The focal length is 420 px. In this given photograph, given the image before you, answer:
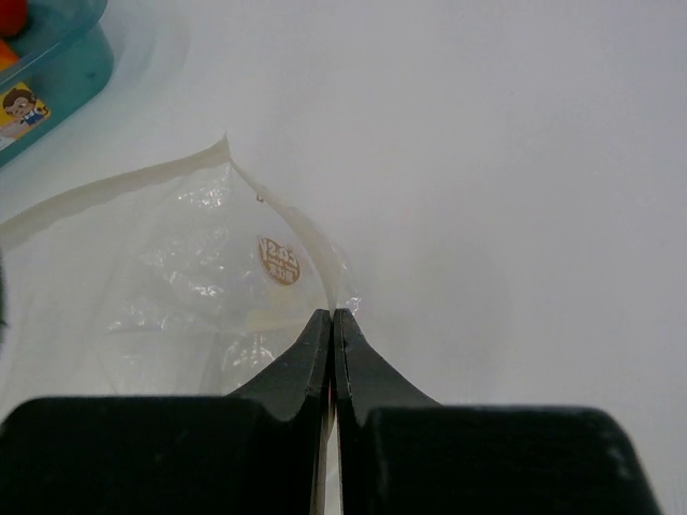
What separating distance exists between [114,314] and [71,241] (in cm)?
9.0

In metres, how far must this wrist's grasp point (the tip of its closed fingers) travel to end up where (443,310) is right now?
0.205

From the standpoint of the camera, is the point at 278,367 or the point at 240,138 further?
the point at 240,138

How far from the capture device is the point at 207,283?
0.368 meters

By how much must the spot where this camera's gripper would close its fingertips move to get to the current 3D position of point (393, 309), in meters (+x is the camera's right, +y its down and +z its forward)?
(0.044, 0.019, 0.188)

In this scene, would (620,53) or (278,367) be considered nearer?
(278,367)

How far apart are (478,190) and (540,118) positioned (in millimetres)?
102

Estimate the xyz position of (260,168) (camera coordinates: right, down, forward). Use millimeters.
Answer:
(-77, -86, 391)

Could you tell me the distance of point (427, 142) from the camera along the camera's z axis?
1.287 ft

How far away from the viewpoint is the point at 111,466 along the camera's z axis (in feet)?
0.099

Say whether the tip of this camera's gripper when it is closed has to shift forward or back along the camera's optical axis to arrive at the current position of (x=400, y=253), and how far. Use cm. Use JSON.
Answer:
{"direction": "forward", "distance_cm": 20.4}

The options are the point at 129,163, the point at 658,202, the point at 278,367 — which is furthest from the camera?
the point at 129,163

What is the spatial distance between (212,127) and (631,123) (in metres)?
0.401

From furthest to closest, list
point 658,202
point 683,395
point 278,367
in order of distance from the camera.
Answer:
point 658,202 > point 683,395 > point 278,367

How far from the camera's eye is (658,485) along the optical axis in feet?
0.937

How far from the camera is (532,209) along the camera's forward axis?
0.363 m

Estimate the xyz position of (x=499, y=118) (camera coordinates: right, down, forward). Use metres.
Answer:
(0.149, -0.136, 0.398)

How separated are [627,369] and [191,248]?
0.371 meters

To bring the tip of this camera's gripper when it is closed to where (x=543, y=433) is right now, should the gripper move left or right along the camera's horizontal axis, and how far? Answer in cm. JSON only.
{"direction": "right", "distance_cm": 1.9}

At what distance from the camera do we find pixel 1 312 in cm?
37.1

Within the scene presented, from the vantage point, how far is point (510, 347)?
0.322 metres

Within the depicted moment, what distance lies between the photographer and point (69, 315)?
0.371m

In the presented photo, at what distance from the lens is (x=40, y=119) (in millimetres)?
394

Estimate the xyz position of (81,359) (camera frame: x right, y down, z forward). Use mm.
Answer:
(-225, 85, 356)

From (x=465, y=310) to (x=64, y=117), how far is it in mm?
426

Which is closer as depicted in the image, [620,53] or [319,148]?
[319,148]

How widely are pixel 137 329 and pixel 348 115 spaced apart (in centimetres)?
27.6
